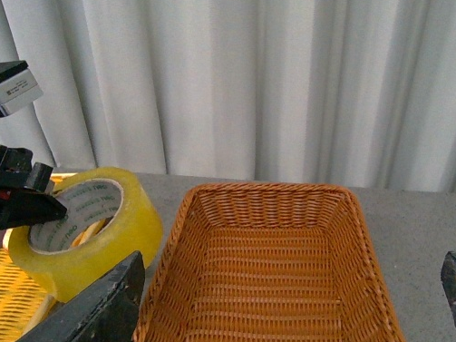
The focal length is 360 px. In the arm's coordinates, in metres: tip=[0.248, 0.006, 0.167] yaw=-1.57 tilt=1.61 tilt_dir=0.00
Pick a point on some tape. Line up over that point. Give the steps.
Tape: pixel (136, 225)
Spot straight below the gripper: below the picture
Gap right in the picture ≈ -0.117 m
Gap up in the picture ≈ 0.187 m
Picture right, in the arm's axes = (cos(yaw), sin(yaw)) = (cos(-1.57), sin(-1.57)) = (0.001, -1.000)
Picture up, in the arm's axes = (-sin(yaw), cos(yaw)) = (1.000, 0.001)
Move = gap right × picture right + gap up × picture up = -0.117 × (0.001, -1.000) + 0.187 × (1.000, 0.001) = (0.187, 0.117) m
New position = tip + move = (0.248, 0.006) + (0.187, 0.117) = (0.435, 0.123) m
Length of the move = √(0.187² + 0.117²) = 0.221 m
Lined up to begin with (within 0.02 m)? 0.221 ≥ 0.02, so no
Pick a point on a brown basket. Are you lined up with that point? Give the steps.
Brown basket: pixel (265, 311)
Spot straight below the gripper: below the picture
Gap right in the picture ≈ -0.003 m
Gap up in the picture ≈ 0.216 m
Picture right, in the arm's axes = (cos(yaw), sin(yaw)) = (cos(-1.57), sin(-1.57)) = (0.001, -1.000)
Picture up, in the arm's axes = (-sin(yaw), cos(yaw)) = (1.000, 0.001)
Move = gap right × picture right + gap up × picture up = -0.003 × (0.001, -1.000) + 0.216 × (1.000, 0.001) = (0.216, 0.003) m
New position = tip + move = (0.248, 0.006) + (0.216, 0.003) = (0.464, 0.009) m
Length of the move = √(0.216² + 0.003²) = 0.216 m
Lined up (within 0.02 m)? 0.216 ≥ 0.02, so no
